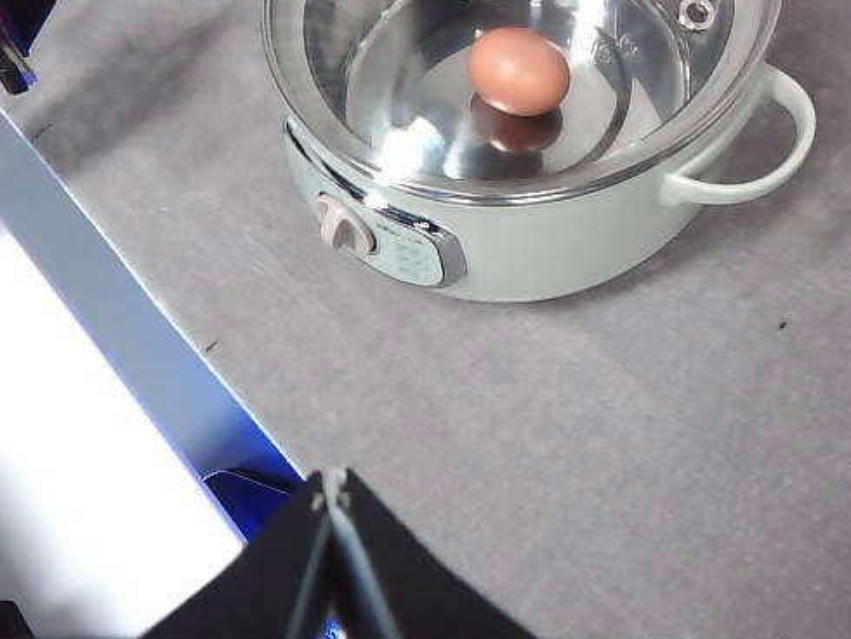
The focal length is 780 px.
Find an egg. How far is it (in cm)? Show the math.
Pixel: (518, 72)
Edges: (468, 72), (568, 72)
Size in the image = 568 - 468 = 100 px
Actual size: about 5.4 cm
Depth = focal length * actual size / size in the image = 780 * 5.4 / 100 = 42.1 cm
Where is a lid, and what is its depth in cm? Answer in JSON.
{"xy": [660, 13], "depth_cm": 41.8}
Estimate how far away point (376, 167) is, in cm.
35.3
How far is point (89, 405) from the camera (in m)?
0.480
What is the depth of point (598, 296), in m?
0.452
